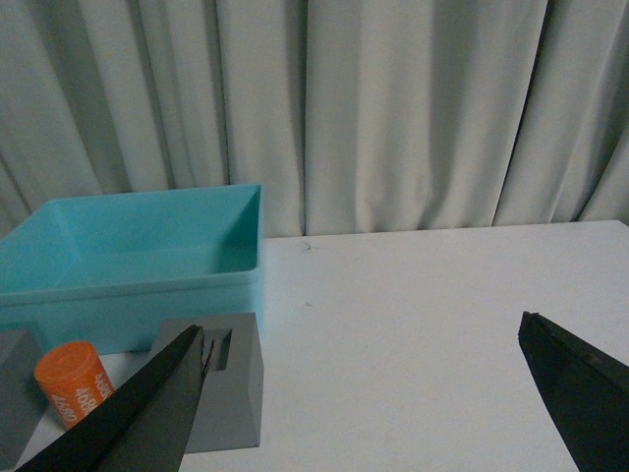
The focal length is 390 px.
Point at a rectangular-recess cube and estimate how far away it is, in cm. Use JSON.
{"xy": [228, 382], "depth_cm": 31.0}
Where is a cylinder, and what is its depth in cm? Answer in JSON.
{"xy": [72, 382], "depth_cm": 32.2}
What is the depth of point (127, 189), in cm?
60.7
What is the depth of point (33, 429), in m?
0.369
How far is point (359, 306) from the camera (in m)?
0.508
